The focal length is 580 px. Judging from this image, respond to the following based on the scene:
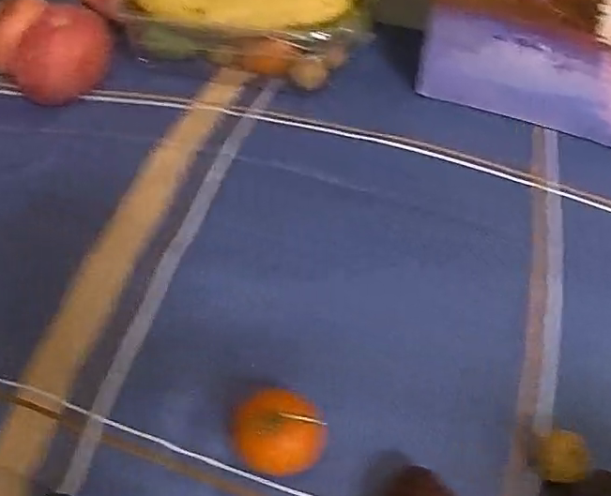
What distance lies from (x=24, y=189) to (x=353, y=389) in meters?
0.240

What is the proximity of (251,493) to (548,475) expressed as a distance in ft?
0.423

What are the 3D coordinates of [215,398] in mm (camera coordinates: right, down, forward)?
(-41, 67, 250)

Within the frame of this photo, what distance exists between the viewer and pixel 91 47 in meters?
0.376

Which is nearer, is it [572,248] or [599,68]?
[572,248]

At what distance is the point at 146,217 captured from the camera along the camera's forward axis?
318mm

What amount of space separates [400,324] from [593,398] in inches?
4.12

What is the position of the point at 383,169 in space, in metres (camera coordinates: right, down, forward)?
(0.047, -0.048, 0.344)

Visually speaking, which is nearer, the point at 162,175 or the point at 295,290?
the point at 295,290

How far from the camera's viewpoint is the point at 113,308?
280 mm

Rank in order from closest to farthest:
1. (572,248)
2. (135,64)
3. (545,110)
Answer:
1. (572,248)
2. (545,110)
3. (135,64)

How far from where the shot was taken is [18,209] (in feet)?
1.066

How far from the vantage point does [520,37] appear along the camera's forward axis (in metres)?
0.351

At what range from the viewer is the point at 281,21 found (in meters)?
0.365

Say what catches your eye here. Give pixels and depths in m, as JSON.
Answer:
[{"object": "red apple", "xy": [55, 50], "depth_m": 0.364}, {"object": "blue tablecloth", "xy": [333, 270], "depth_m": 0.296}]

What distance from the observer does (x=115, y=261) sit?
0.298 meters

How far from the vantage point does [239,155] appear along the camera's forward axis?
0.350m

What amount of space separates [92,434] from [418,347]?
0.158m
